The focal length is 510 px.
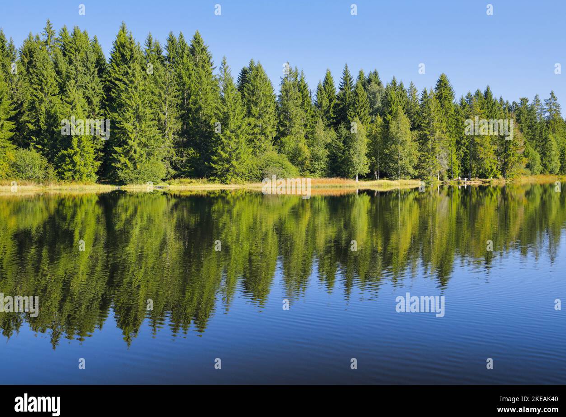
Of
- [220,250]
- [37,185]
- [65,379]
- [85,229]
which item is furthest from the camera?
[37,185]

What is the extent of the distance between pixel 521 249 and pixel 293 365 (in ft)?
67.5

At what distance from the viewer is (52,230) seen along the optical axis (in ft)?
114

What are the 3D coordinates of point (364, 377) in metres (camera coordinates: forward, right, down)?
(11.58, 1.85, 3.86)

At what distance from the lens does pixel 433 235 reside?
32.9 meters

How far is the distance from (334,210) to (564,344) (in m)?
35.6

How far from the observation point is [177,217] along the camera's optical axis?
139 feet

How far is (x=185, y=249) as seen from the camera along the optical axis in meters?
27.9

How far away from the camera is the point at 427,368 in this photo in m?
12.0

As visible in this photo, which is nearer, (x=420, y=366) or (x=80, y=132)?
(x=420, y=366)

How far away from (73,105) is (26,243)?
56295 millimetres

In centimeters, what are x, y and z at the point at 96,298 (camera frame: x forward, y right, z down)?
(1822, -666, 323)

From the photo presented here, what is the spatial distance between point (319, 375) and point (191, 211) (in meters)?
36.7

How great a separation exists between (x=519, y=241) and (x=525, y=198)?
36.7 meters

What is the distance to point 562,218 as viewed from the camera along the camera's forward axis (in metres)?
42.5

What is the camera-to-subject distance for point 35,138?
260ft

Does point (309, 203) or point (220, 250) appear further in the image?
point (309, 203)

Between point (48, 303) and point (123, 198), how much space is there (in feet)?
150

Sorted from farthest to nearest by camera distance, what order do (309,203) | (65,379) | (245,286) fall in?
(309,203), (245,286), (65,379)

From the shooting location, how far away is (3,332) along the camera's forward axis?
14948 millimetres

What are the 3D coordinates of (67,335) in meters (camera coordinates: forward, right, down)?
(14.68, -6.21, 3.64)

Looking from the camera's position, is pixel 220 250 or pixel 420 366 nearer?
pixel 420 366

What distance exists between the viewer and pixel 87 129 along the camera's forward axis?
8014 centimetres
